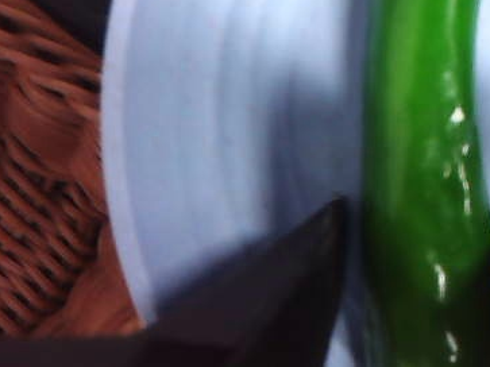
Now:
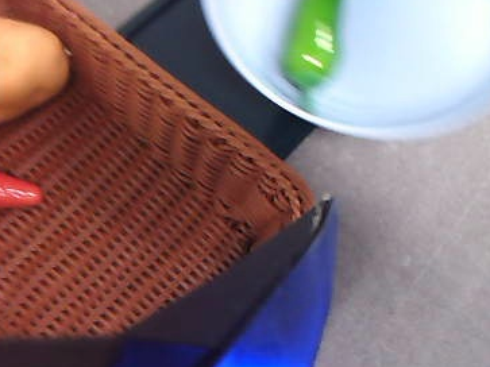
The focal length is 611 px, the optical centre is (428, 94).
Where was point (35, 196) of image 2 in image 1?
out of view
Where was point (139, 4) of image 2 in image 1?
out of view
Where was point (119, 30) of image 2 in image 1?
out of view
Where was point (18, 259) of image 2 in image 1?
out of view
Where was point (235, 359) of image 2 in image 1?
on the gripper
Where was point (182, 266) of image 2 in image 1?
out of view
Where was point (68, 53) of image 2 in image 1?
out of view
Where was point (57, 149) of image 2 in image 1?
out of view
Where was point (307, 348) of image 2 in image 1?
on the gripper
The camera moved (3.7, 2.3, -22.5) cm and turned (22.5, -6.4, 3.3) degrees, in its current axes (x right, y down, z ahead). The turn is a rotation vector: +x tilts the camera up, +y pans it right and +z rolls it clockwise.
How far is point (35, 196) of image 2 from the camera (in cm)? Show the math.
Match in image 1: out of view, so can't triangulate
Depth by eye: about 38.2 cm
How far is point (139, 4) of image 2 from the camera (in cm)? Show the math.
Match in image 1: out of view, so can't triangulate
Depth by eye: about 47.8 cm
